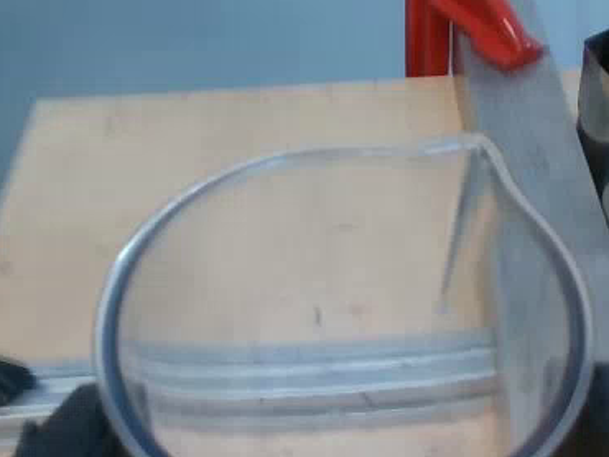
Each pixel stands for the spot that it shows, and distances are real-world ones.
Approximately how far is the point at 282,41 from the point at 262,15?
0.041 metres

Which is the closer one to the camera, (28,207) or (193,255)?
(193,255)

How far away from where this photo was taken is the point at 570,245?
45.4cm

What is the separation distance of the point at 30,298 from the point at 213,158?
14.0cm

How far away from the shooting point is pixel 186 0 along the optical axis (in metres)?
1.121

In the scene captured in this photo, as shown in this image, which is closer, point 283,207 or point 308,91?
point 283,207

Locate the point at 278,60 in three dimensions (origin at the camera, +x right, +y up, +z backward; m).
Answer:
(-0.030, 0.198, -1.171)

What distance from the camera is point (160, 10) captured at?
113.2cm

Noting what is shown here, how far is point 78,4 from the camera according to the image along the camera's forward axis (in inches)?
44.37

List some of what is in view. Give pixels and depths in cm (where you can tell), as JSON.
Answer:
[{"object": "measuring glass", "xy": [341, 364]}, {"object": "tabletop", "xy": [216, 135], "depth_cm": 61.9}]

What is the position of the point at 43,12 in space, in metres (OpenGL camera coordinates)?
(-0.294, 0.245, -1.136)

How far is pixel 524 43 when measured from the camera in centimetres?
55.2

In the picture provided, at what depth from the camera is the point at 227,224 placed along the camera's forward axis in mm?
119

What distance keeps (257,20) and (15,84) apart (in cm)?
30.6

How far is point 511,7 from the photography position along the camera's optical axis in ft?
1.833

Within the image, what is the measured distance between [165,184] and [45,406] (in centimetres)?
18.3

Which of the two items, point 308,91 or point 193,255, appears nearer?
point 193,255

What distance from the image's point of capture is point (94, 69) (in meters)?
1.186
